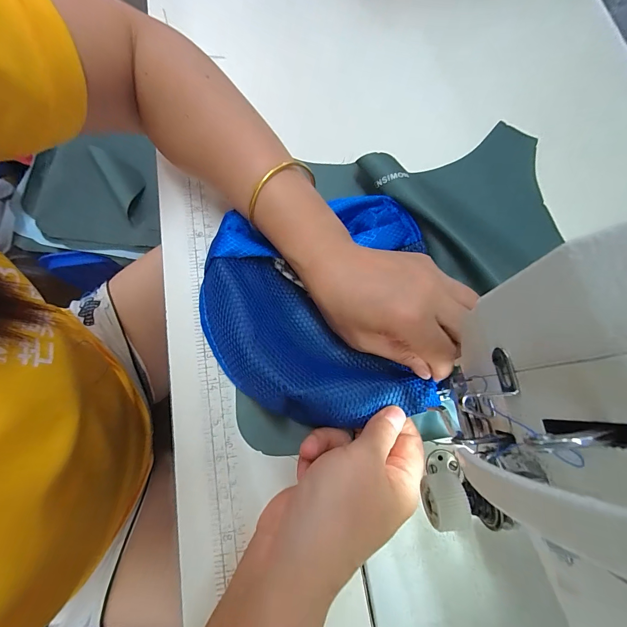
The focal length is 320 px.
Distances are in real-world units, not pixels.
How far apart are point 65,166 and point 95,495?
583 mm

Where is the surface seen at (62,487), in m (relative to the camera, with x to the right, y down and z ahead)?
(-0.164, 0.114, 0.212)

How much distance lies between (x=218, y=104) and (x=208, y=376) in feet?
0.640

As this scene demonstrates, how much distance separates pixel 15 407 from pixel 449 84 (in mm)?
546

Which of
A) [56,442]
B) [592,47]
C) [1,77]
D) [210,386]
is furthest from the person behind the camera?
[592,47]

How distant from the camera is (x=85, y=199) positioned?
0.578 meters

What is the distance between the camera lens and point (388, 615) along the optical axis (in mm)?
215

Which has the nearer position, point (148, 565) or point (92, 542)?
point (92, 542)

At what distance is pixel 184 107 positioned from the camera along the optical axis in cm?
21.7

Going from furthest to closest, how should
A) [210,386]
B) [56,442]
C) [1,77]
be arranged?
[210,386]
[56,442]
[1,77]

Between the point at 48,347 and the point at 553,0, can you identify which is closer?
the point at 48,347

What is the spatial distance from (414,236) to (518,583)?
0.259 m

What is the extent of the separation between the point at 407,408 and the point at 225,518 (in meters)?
0.151

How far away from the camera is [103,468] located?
27.7 centimetres

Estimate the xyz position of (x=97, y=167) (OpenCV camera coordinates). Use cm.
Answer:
(-38.3, -25.8, 57.1)

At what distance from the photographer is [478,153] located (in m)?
0.320

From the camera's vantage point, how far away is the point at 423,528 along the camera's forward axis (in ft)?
0.746

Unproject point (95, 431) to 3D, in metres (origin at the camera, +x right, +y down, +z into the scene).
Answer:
(-0.179, 0.097, 0.265)

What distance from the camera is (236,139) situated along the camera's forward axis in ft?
0.727

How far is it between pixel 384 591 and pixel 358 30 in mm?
554

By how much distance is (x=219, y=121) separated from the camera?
21.8 centimetres

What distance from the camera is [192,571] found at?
21.7 centimetres

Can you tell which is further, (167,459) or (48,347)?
(167,459)
